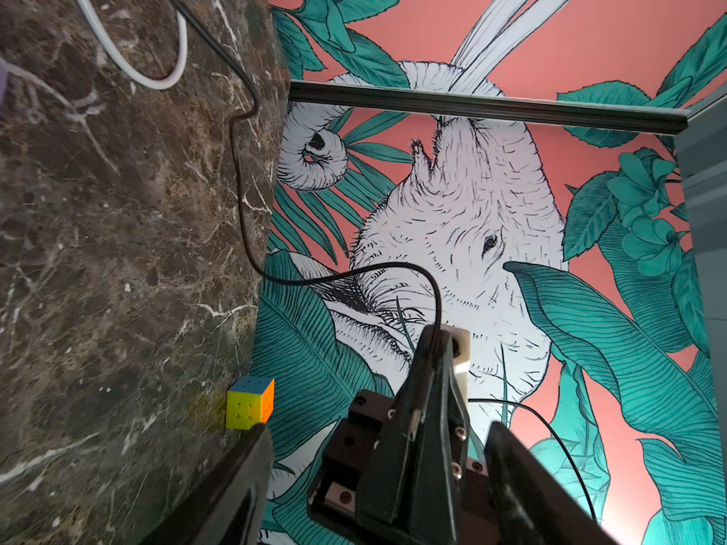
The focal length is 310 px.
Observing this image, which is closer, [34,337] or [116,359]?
[34,337]

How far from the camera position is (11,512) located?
0.201m

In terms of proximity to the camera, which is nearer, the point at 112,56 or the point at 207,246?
the point at 112,56

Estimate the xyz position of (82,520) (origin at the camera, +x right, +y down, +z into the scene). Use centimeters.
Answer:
(-21.8, 18.0, 25.1)

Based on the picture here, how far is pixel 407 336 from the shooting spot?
2.143 ft

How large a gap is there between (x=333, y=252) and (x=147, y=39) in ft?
1.520

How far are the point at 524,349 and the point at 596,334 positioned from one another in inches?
6.32

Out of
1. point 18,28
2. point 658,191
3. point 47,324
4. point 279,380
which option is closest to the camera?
point 18,28

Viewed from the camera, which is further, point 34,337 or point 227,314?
point 227,314

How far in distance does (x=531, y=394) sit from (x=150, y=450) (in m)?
0.638

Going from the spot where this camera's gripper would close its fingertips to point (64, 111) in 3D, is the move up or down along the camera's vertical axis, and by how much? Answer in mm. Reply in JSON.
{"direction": "up", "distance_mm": 148}

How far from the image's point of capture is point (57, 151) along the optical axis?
20.5 cm

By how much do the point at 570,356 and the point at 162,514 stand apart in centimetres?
71.8

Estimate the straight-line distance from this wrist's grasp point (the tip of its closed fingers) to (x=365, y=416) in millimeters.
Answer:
96

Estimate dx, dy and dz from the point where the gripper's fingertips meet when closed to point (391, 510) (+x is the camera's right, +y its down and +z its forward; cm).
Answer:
(0.8, 4.7, 3.6)

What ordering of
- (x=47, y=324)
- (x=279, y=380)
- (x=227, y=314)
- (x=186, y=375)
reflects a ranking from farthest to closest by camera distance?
1. (x=279, y=380)
2. (x=227, y=314)
3. (x=186, y=375)
4. (x=47, y=324)

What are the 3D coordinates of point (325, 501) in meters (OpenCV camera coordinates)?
(-0.019, 0.108, 0.159)

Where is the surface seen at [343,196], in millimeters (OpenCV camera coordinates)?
(-47, -167, 716)

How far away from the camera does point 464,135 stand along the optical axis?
73.6cm

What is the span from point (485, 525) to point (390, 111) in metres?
0.781

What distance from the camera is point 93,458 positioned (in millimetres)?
256

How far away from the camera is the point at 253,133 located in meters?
0.506

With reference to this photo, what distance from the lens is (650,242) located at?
2.196 ft

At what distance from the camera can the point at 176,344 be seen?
1.152 feet

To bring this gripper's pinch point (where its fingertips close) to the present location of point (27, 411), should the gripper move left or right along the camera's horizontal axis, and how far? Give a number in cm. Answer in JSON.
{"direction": "left", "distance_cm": 21.6}

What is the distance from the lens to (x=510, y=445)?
0.080m

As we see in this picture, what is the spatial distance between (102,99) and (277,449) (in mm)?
595
